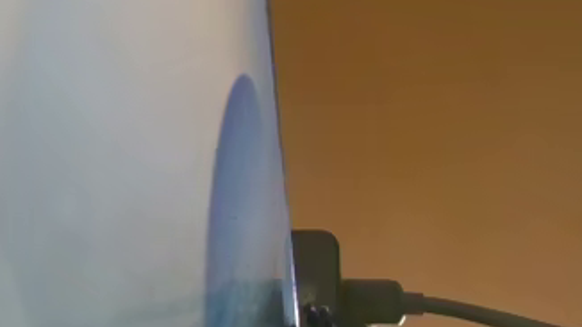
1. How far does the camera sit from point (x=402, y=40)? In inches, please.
I'd estimate 29.4 inches.
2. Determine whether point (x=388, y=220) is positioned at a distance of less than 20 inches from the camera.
No.
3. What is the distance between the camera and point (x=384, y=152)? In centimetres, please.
Close to 80.1 centimetres.
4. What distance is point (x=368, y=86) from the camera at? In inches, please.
30.5 inches.
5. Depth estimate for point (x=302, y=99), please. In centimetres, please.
I'd estimate 80.0 centimetres.
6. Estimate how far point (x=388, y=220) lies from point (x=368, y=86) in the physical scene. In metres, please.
Estimated: 0.196 metres.
